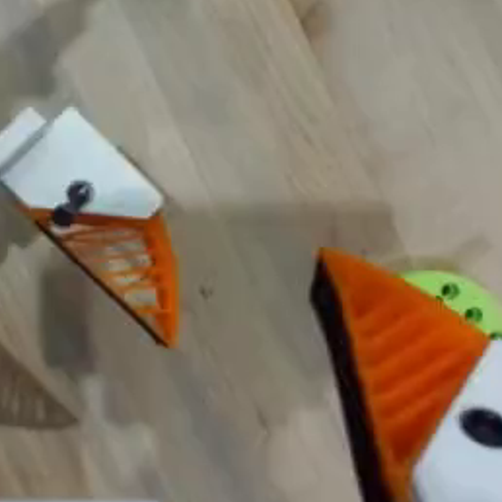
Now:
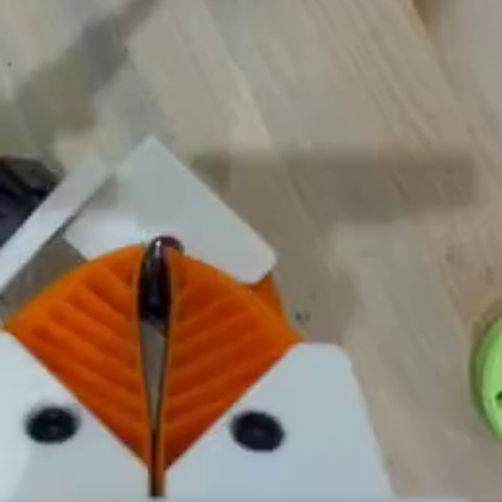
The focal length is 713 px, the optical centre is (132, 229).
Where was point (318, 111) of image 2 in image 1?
[220, 113]
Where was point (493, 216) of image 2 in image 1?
[366, 206]
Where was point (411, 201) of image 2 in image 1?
[298, 191]
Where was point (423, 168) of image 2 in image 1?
[308, 163]
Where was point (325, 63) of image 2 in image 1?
[227, 71]
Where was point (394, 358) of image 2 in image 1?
[283, 329]
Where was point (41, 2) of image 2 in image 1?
out of view
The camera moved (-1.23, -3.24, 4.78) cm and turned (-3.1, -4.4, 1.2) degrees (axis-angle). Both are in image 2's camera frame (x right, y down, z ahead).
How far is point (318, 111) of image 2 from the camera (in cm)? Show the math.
In image 1: (220, 113)
Lens distortion: small
Corrected for the turn = (220, 113) rotated by (3.1, 4.4, -1.2) degrees = (275, 69)
Shift in x = 275 - 318 = -43 px
Pixels from centre = 275 - 132 = 143 px
Depth = (focal length * move right - pixels from centre * move ahead) / shift = (713 * (-1.23) - 143 * 4.78) / (-43) = (-876.99 - 683.54) / (-43) = -1560.53 / (-43) = 36.3 cm
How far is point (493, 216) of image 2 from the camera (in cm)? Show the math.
In image 1: (366, 206)
Lens distortion: small
Corrected for the turn = (366, 206) rotated by (3.1, 4.4, -1.2) degrees = (428, 160)
Shift in x = 428 - 493 = -65 px
Pixels from centre = 428 - 132 = 296 px
Depth = (focal length * move right - pixels from centre * move ahead) / shift = (713 * (-1.23) - 296 * 4.78) / (-65) = (-876.99 - 1414.88) / (-65) = -2291.87 / (-65) = 35.3 cm
